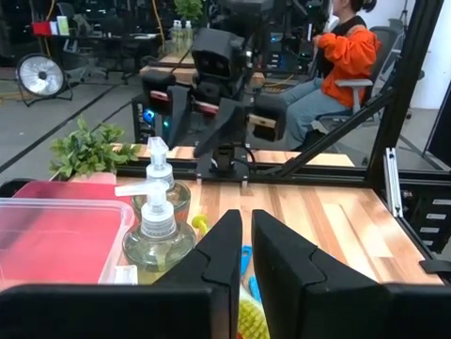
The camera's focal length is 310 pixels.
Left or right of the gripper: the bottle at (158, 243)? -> Left, no doubt.
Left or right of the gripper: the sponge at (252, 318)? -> Right, no doubt.
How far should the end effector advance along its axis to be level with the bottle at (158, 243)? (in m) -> That'd be 0.102 m.
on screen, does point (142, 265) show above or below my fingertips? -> In the camera image, point (142, 265) is below the fingertips.
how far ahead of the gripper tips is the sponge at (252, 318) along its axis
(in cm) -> Still 17.0 cm.
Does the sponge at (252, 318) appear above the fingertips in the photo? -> No.
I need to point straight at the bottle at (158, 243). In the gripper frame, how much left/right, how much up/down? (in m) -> Move the gripper 0.058 m to the left and 0.074 m down.
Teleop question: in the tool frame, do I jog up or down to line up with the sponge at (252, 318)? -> To aim directly at the sponge at (252, 318), the end effector must shift, in its own frame, down.
